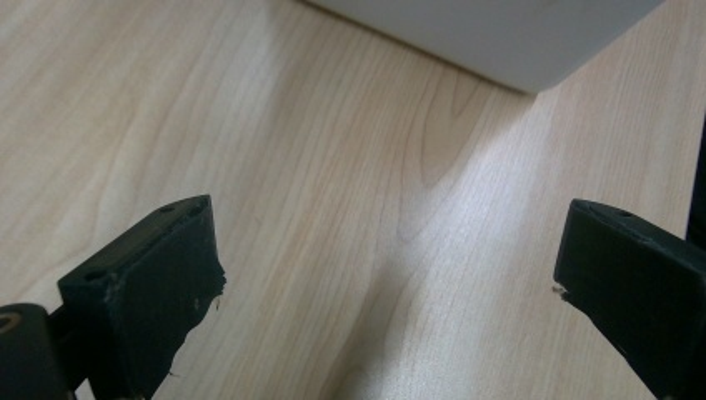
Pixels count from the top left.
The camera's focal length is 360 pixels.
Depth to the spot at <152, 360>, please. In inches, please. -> 2.6 inches
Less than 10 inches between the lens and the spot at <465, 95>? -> yes
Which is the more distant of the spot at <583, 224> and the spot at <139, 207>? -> the spot at <139, 207>
